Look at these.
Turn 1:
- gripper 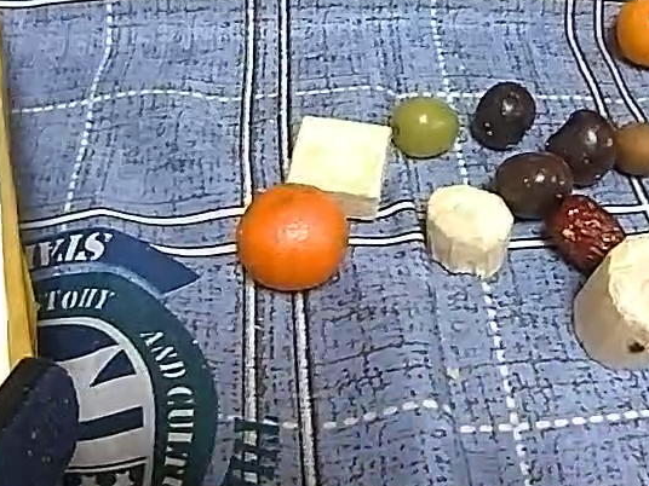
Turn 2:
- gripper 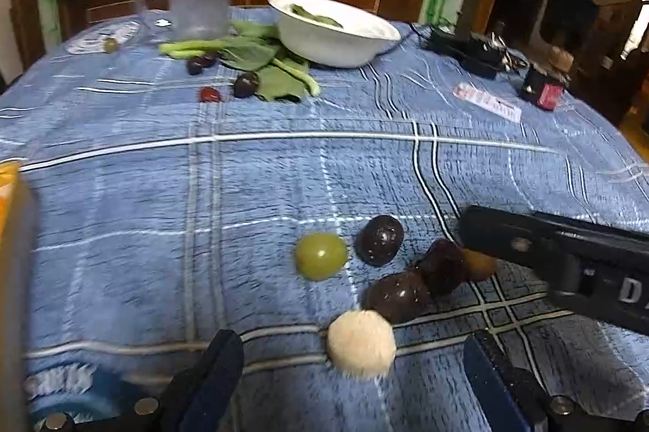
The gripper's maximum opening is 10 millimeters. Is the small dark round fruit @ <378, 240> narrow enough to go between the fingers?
No.
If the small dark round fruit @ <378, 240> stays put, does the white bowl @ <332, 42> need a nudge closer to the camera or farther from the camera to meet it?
Closer.
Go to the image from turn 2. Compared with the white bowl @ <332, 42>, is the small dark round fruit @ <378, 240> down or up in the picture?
Down.
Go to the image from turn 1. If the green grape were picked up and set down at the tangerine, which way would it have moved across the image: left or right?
Left.
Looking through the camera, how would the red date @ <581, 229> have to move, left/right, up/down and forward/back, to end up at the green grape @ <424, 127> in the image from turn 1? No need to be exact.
Left: 51 millimeters, up: 35 millimeters and forward: 39 millimeters.
